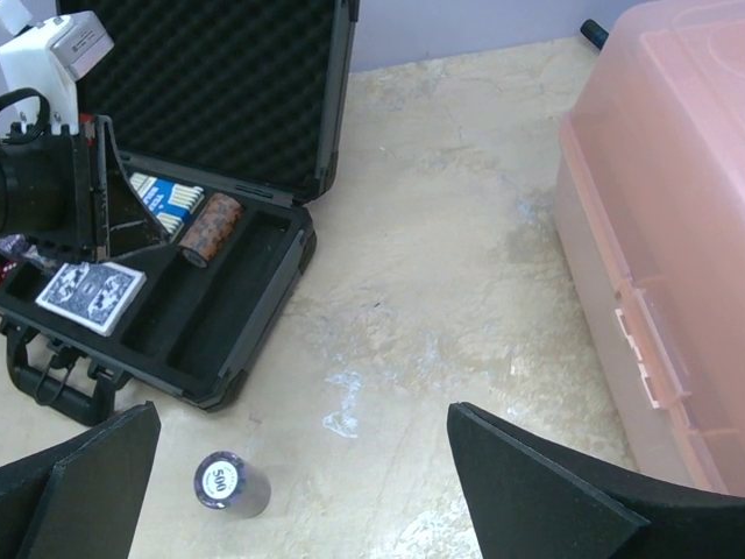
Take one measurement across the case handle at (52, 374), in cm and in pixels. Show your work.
Real span ≈ 6.2 cm
Opposite edges: (38, 403), (67, 347)
Span in the image = √((67 - 38)² + (403 - 347)²) = 63 px
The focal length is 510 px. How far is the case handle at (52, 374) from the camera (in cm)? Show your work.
Distance from the camera = focal length × real span / span in the image = 510 × 6.2 / 63 = 50.2 cm
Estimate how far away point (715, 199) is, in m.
0.262
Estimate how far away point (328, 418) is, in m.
0.438
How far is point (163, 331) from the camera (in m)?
0.473
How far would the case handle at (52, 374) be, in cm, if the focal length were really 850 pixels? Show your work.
Distance from the camera = focal length × real span / span in the image = 850 × 6.2 / 63 = 83.7 cm
